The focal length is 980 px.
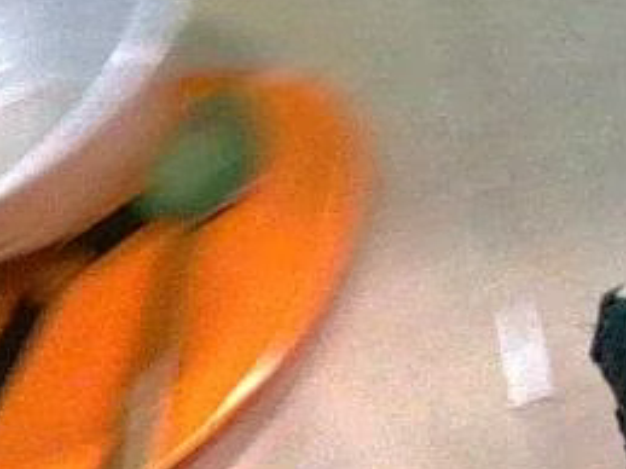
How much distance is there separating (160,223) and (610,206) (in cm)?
13.6

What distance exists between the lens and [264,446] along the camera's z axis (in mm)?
249

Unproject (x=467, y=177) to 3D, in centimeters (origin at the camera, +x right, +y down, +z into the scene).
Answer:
(4.8, -1.8, 31.4)

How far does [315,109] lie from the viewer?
33.6 cm

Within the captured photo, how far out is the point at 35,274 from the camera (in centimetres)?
31.3

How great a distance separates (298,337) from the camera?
10.54 inches

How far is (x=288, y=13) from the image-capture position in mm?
422

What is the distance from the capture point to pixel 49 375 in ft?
0.905

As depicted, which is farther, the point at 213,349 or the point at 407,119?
the point at 407,119

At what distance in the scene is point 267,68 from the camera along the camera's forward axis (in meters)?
0.386

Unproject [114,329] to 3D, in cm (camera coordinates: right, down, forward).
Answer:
(-5.8, 2.8, 28.2)

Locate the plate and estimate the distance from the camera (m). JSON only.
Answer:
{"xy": [218, 281], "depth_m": 0.285}

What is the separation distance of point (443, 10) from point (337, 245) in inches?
6.00

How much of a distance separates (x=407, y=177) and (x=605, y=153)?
61 mm

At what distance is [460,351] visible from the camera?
10.23 inches

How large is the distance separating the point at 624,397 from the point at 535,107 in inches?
9.80

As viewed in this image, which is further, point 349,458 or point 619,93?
point 619,93
